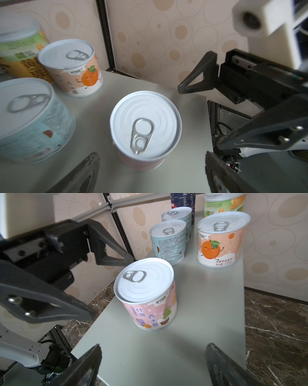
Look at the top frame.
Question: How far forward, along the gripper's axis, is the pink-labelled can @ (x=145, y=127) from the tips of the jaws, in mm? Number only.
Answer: 23

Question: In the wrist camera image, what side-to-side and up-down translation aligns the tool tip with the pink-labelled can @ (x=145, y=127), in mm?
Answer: 6 left, 13 up

